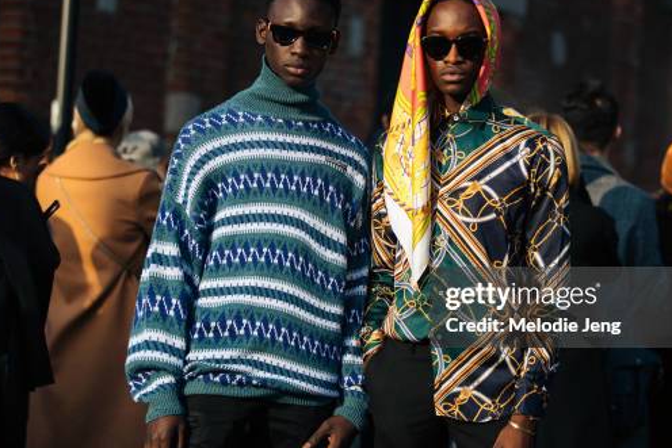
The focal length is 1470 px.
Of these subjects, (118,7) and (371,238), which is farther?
(118,7)

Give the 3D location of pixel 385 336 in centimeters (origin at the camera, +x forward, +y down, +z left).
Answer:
(380, 29, -13)

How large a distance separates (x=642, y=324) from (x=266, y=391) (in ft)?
8.54

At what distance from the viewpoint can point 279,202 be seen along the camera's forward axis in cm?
370

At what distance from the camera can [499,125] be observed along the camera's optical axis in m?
3.78

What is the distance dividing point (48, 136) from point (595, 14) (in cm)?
978

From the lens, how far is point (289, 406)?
3661 millimetres

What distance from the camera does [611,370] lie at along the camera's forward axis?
572cm

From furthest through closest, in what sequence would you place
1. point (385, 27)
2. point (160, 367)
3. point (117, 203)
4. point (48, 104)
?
1. point (385, 27)
2. point (48, 104)
3. point (117, 203)
4. point (160, 367)

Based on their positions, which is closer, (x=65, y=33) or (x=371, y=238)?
(x=371, y=238)

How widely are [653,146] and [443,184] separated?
11868 mm

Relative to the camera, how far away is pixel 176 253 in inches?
144

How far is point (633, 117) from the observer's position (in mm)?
14855

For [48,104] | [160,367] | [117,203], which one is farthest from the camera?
[48,104]

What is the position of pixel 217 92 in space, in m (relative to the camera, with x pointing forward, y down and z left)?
(10.65, -0.95, 0.86)

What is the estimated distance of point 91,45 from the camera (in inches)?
392

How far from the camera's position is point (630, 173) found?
14827 millimetres

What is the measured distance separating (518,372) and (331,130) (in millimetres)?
797

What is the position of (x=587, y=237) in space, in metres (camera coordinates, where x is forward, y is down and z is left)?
(5.42, 0.05, -0.93)

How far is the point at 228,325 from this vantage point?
3.62 meters

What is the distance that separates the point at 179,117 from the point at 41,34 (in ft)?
3.82

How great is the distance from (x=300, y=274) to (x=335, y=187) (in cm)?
26
